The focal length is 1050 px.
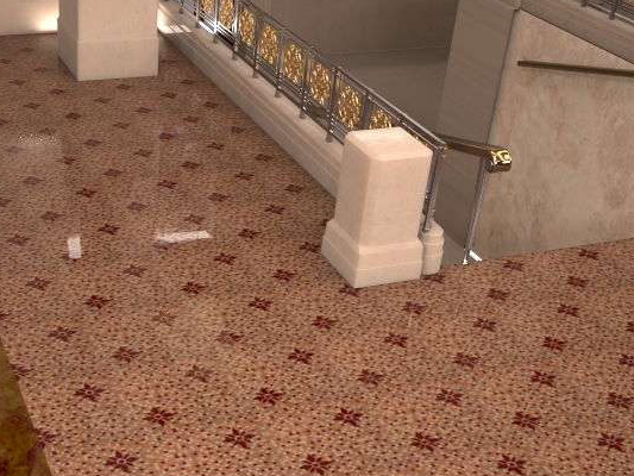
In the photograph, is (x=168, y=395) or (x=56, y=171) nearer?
(x=168, y=395)

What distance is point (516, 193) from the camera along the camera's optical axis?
40.7ft

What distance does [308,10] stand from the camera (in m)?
19.2

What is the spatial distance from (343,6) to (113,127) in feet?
40.1

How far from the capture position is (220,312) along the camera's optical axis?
18.9ft

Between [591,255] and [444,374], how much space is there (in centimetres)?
186

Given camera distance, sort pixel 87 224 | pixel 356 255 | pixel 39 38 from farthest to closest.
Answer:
1. pixel 39 38
2. pixel 87 224
3. pixel 356 255

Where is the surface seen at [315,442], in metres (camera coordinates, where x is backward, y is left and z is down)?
(-4.83, 0.00, 0.95)

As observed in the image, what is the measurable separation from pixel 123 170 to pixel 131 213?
2.17 feet

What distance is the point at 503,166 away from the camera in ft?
20.0

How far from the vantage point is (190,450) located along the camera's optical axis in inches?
184

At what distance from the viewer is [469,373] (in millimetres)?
5490

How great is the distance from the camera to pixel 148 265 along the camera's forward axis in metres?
6.11

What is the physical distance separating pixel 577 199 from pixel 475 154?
5.55 m

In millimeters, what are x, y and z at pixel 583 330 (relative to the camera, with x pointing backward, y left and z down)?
(-6005, -1481, 522)

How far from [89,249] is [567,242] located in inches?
268

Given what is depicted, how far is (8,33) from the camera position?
31.6 ft

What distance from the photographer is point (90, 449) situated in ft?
15.1

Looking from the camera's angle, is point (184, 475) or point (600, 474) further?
point (600, 474)

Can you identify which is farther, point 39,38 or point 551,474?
point 39,38

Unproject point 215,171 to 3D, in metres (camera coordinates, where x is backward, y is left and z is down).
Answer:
(-7.39, 0.71, -0.46)

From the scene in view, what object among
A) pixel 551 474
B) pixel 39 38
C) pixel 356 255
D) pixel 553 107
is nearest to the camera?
pixel 551 474

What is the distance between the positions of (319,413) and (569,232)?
720 centimetres
